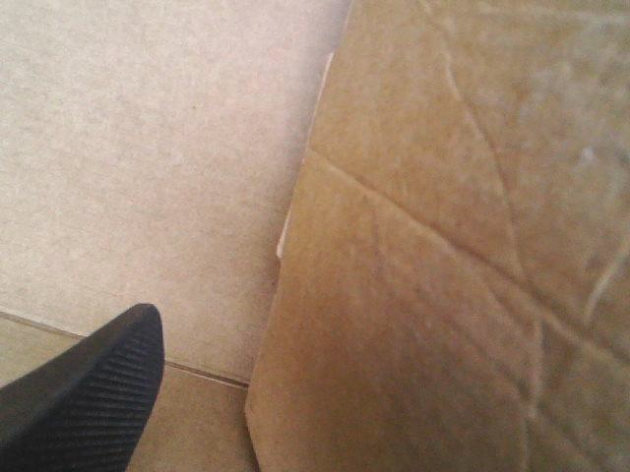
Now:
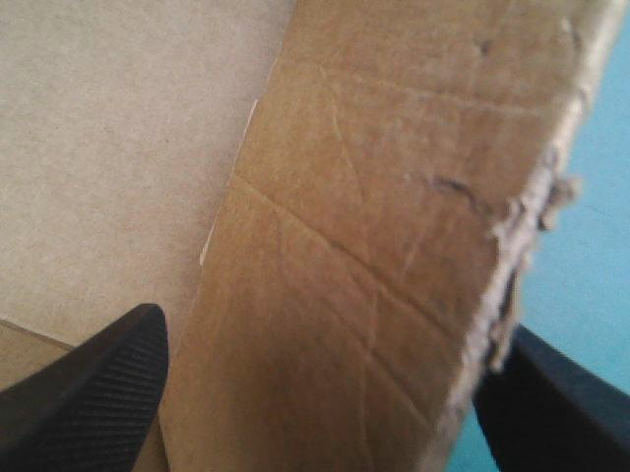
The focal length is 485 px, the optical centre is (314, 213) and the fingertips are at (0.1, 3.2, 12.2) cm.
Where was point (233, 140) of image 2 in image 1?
[296, 104]
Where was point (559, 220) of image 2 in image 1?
out of view
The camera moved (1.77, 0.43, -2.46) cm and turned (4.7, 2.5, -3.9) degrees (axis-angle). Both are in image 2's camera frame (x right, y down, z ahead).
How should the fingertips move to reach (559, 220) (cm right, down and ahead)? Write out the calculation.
Same point in image 1: out of view, so can't triangulate
Estimated depth ≈ 18.1 cm
Right of the camera = (x - centre x) · depth / focal length = (559 - 314) · 18.1 / 485 = 9.1 cm
Down from the camera = (y - centre y) · depth / focal length = (220 - 213) · 18.1 / 485 = 0.3 cm
From the fingertips = (right, down, depth) - fingertips = (9.1, 0.3, 18.1) - (0.1, 3.2, 12.2) = (9.0, -2.9, 5.9) cm
Between the fingers? no
